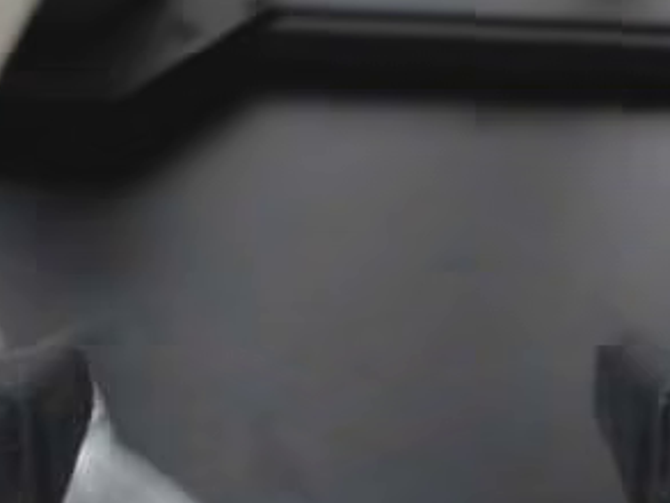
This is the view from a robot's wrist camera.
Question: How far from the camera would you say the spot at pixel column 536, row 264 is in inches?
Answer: 20.5 in.

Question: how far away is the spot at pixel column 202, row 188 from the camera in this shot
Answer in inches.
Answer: Approximately 20.6 in.

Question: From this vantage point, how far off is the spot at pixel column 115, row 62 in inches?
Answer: Depth: 20.7 in.

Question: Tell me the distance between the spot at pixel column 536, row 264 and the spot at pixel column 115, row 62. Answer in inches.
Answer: Roughly 6.5 in in a straight line.

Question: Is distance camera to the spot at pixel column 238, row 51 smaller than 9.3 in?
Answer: No

